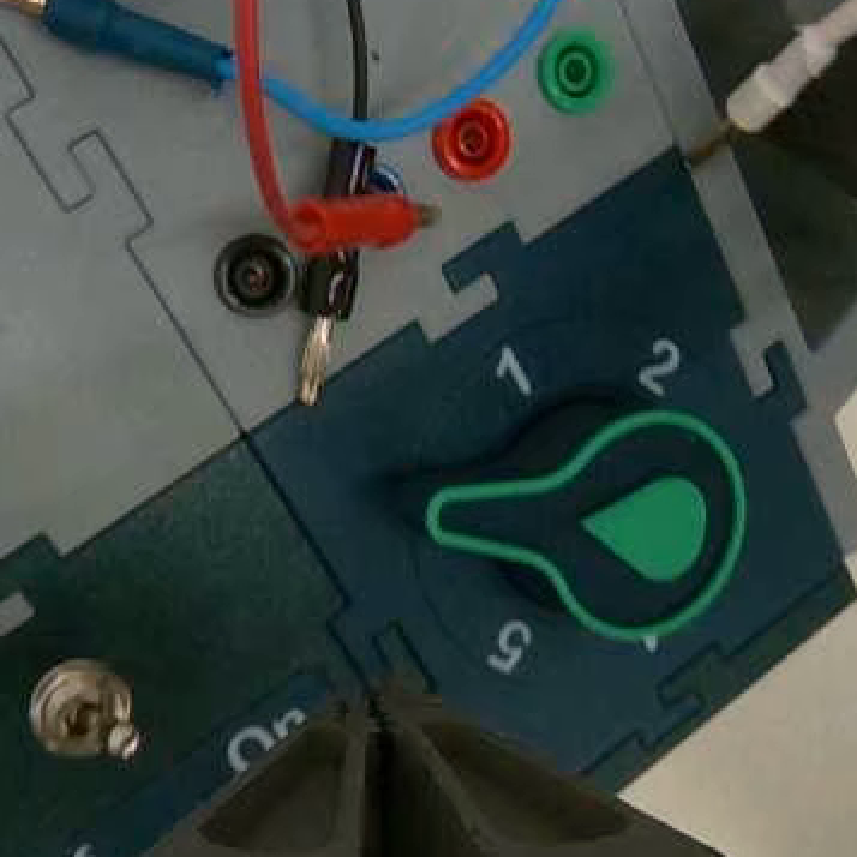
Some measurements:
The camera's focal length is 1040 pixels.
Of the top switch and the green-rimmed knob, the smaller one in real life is the top switch.
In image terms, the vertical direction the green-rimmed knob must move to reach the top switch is down.
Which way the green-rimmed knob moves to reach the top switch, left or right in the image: left.
